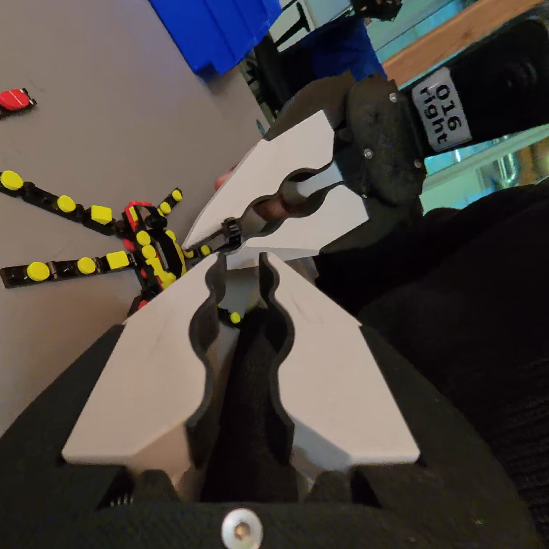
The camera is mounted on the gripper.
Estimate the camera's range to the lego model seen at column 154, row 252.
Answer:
189 mm.
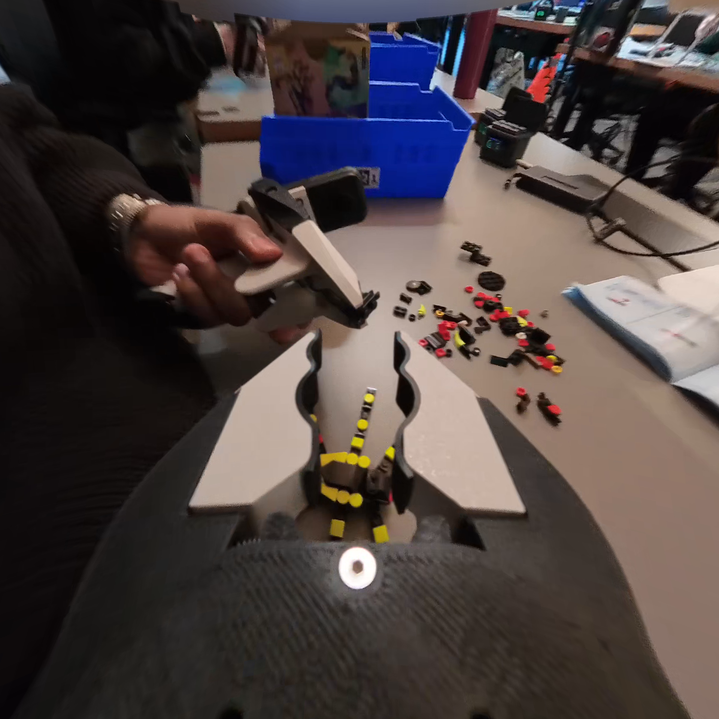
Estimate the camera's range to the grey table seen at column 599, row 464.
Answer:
227 mm.
